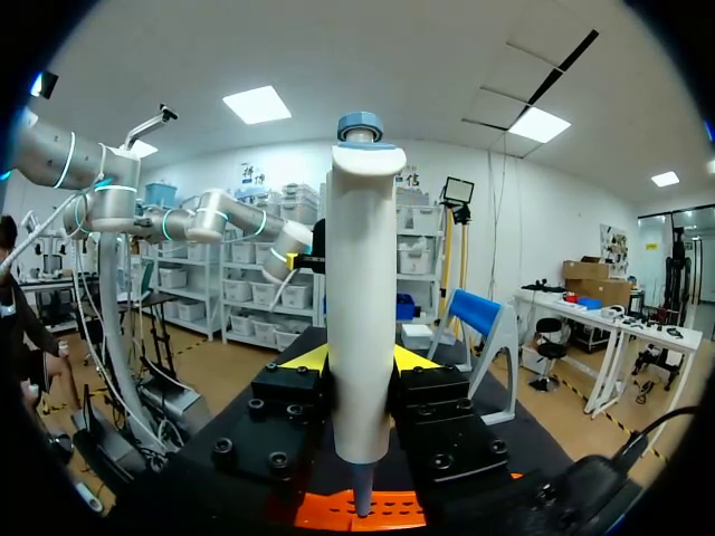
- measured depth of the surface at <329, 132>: 2.63 m
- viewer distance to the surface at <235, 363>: 1.91 m
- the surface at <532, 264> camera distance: 2.59 m
